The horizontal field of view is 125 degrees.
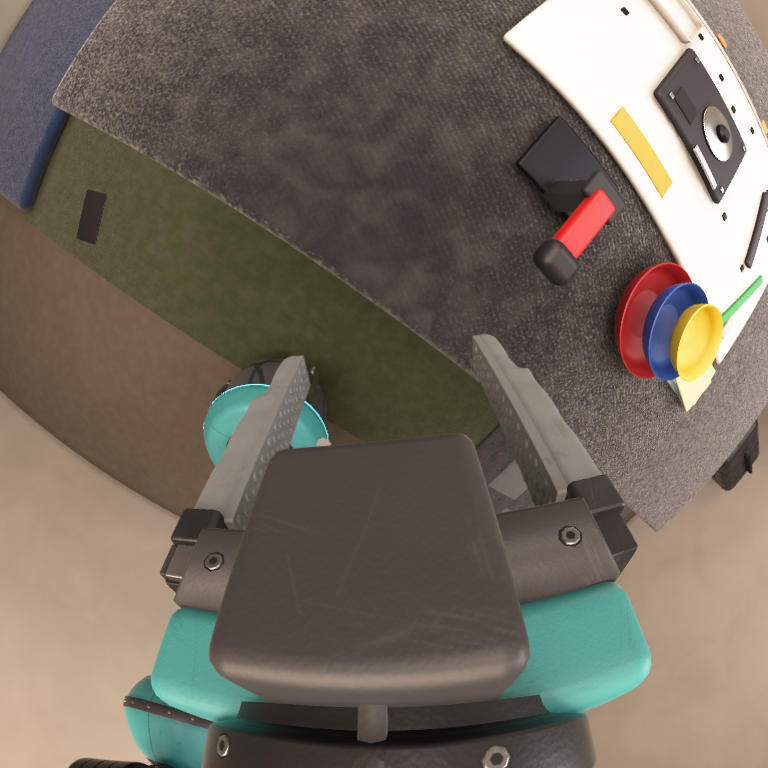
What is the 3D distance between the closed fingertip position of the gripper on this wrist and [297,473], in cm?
12.5

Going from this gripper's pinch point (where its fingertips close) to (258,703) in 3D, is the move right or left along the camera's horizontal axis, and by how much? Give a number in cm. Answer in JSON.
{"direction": "left", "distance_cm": 1.9}

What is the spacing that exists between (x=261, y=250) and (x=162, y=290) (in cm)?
39.0

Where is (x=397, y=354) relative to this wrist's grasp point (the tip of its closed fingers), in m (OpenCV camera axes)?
(0.045, -0.091, 1.048)

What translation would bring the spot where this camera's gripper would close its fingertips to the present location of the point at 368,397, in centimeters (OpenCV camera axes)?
(-5.9, 6.1, 111.5)

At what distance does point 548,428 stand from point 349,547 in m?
0.079

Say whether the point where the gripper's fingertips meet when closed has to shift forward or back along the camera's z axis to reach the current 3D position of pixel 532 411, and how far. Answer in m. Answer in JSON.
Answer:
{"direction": "back", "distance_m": 0.066}

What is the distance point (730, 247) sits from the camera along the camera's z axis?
0.379 m

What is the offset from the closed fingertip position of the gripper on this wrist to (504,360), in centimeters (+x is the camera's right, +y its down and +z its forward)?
(4.6, 0.2, -3.4)

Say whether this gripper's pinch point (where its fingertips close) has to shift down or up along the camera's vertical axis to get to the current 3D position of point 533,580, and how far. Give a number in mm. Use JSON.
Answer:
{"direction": "down", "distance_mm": 43}

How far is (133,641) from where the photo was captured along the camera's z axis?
865 mm

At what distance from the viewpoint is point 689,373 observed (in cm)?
36.0

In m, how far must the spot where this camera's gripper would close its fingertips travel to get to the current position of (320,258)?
0.258

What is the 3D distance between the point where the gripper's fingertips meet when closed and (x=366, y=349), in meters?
1.035

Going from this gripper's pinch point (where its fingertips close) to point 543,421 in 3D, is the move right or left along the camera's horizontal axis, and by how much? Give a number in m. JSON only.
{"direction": "right", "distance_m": 0.046}

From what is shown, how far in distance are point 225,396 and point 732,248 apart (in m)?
1.183

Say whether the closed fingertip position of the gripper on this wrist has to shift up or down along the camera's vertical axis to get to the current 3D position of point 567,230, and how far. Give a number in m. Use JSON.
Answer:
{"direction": "up", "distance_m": 0.129}

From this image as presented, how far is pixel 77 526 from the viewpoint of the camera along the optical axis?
1.043 metres

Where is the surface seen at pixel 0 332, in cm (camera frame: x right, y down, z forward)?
(-184.7, -24.8, 94.1)

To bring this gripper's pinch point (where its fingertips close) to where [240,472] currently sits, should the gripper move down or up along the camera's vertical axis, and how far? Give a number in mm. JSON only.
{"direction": "down", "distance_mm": 37}
